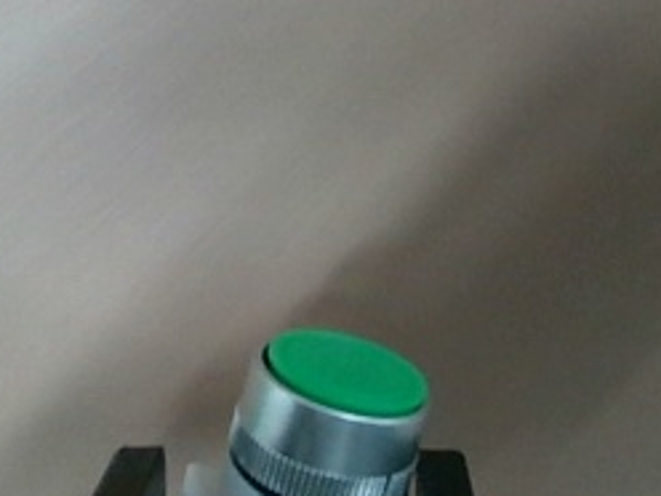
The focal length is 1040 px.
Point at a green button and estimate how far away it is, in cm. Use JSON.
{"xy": [353, 374], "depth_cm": 14.6}
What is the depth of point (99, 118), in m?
0.187
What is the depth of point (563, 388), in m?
0.200
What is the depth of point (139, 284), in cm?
19.3
